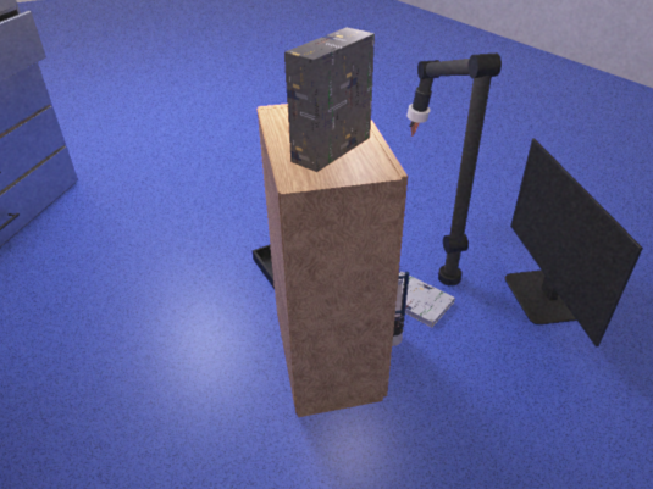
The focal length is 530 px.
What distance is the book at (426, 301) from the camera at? About 5.1 feet.
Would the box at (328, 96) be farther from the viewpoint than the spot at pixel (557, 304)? no
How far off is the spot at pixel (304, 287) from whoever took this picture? That's 3.4 feet.
